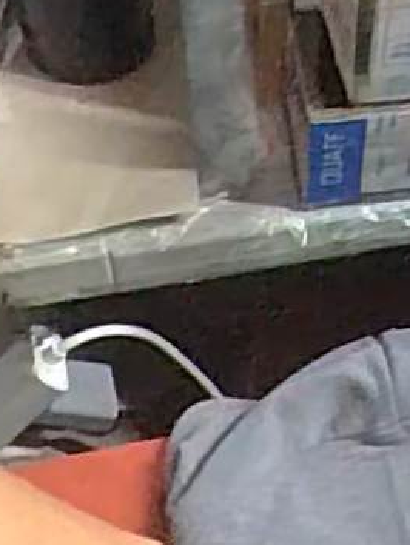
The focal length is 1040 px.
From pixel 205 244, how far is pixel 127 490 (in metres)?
0.237

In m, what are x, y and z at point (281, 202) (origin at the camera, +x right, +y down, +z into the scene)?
(0.042, -0.039, 0.570)

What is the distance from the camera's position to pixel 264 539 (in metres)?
0.326

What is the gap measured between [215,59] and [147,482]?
342 mm

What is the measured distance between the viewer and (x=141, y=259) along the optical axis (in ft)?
1.845

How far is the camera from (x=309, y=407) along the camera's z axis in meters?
0.341

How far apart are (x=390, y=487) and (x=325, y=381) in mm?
40

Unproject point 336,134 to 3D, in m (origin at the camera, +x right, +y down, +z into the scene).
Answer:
(0.064, -0.067, 0.501)

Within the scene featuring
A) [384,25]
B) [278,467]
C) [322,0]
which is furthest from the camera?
[322,0]

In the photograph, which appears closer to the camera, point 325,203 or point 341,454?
point 341,454

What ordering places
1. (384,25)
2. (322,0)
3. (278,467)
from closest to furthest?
(278,467) < (384,25) < (322,0)

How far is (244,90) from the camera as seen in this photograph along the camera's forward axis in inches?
23.43

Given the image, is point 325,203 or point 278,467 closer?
point 278,467

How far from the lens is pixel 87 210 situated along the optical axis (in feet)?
1.841

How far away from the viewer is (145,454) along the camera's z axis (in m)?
0.349

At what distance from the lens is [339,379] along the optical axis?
0.341 meters

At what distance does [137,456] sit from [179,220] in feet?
0.737

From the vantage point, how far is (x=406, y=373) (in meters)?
0.338

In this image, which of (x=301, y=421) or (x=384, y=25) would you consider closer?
(x=301, y=421)

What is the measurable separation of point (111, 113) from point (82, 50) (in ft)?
0.208

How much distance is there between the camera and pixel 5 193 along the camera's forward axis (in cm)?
57.3

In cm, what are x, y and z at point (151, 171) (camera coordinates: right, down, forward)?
(-2.9, -5.5, 57.3)

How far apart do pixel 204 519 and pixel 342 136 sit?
0.236 meters
